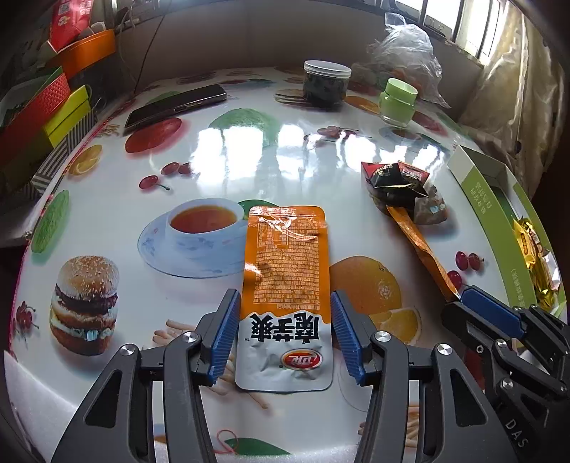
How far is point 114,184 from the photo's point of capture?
17.5 centimetres

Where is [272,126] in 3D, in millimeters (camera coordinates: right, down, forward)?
(-12, -130, 229)

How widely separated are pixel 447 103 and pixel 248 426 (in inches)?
34.45

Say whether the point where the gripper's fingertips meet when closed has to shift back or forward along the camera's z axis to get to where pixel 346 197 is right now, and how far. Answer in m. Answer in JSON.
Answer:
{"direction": "forward", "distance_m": 0.044}

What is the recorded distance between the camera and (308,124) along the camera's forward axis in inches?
9.29

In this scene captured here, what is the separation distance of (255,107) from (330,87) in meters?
0.112

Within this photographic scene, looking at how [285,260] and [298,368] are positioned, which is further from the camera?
[285,260]

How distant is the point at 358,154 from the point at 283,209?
0.118 meters

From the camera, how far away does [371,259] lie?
14.4cm

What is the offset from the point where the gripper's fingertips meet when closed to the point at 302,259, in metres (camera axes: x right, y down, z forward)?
(0.012, -0.022, 0.003)

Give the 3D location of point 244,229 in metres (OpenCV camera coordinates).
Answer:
(-0.027, -0.007, 0.153)

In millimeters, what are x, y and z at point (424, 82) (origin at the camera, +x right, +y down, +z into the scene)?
(307, -340, 307)

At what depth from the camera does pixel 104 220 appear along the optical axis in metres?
0.152

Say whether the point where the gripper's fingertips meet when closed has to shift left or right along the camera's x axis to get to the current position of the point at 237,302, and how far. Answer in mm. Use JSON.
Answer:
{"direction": "left", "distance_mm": 24}

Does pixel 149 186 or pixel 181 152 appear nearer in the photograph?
pixel 149 186

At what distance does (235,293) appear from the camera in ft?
0.368

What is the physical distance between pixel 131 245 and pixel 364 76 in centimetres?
51.6

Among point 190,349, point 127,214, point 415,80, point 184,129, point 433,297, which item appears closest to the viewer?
point 190,349

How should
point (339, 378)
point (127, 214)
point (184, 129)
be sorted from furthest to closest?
1. point (184, 129)
2. point (127, 214)
3. point (339, 378)

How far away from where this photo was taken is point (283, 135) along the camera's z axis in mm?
219

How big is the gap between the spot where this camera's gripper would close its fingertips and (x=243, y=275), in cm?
2.8

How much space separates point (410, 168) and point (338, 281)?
150mm

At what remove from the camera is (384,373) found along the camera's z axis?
5.6 centimetres

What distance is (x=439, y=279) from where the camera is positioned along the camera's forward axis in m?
0.115

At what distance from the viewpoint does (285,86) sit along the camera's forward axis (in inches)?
12.35

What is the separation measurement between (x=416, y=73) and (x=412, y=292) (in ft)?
1.544
